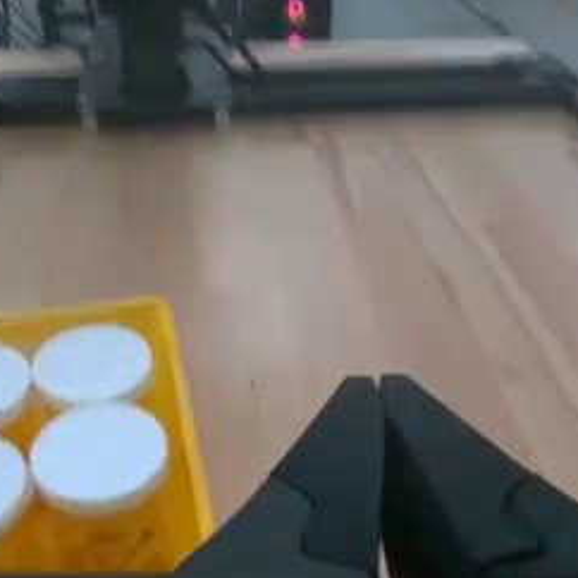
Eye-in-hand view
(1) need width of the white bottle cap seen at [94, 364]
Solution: I'd estimate 4.4 cm.
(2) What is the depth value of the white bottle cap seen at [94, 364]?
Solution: 29.3 cm.
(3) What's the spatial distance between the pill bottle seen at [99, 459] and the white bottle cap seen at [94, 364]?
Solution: Approximately 5.0 cm.
